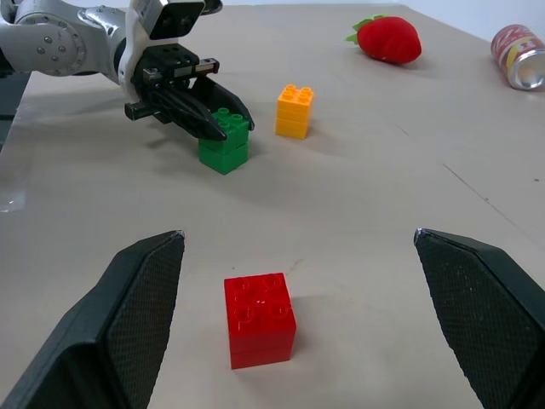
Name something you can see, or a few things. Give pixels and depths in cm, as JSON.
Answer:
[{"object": "red cube", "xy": [260, 319], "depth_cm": 14.8}]

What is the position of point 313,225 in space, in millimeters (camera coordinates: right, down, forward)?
(33, 16, 244)

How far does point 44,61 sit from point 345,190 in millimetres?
282

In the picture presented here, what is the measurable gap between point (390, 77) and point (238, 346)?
0.435m

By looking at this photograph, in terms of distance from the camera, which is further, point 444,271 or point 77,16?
point 77,16

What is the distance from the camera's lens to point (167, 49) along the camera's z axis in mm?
283

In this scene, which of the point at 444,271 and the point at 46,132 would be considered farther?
the point at 46,132

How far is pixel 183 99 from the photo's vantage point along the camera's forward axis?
27.0 cm

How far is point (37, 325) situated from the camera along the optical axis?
0.180 meters

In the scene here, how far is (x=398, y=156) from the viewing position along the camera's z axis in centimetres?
32.0

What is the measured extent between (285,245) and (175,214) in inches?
3.27

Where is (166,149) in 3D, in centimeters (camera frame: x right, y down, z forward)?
(-9.2, -4.8, 30.6)

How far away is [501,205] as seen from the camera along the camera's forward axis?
0.272 m

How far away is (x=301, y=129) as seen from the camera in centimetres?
32.7

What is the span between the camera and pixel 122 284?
0.066 meters

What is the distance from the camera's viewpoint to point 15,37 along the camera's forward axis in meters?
0.275

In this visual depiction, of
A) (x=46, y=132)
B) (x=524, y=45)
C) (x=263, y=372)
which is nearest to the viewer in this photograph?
(x=263, y=372)

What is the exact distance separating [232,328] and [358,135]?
25.8 centimetres
